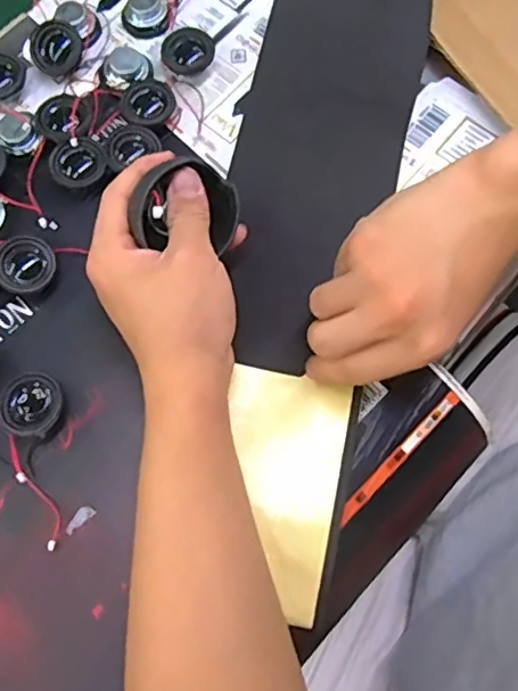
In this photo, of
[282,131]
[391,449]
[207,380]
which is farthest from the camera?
[282,131]

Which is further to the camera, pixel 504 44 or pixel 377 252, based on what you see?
pixel 504 44

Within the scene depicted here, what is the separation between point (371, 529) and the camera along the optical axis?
37.6 cm

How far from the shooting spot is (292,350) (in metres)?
0.39

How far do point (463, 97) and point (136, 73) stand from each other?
22.5 centimetres

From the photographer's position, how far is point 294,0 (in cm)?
42.3

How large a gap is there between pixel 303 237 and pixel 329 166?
4.9 cm

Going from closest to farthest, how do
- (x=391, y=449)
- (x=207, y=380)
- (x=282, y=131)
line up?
(x=207, y=380), (x=391, y=449), (x=282, y=131)

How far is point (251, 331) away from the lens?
0.39m

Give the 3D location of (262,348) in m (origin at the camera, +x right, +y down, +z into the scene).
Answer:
(0.002, 0.002, 0.389)

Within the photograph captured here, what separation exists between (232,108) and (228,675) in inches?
13.21

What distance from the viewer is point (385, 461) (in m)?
0.37

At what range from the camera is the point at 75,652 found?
0.34 m

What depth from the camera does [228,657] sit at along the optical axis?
0.965ft

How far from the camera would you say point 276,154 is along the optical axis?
1.349 ft

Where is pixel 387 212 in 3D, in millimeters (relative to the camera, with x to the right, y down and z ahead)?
(64, -67, 320)

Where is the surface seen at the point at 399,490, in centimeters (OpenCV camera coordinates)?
(8.0, 8.3, 38.2)

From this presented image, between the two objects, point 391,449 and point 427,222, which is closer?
point 427,222

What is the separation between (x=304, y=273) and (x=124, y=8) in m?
0.23

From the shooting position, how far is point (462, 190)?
0.31 metres

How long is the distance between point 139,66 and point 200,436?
0.850 ft

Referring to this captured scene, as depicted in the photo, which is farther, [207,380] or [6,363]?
[6,363]

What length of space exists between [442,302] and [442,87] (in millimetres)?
206
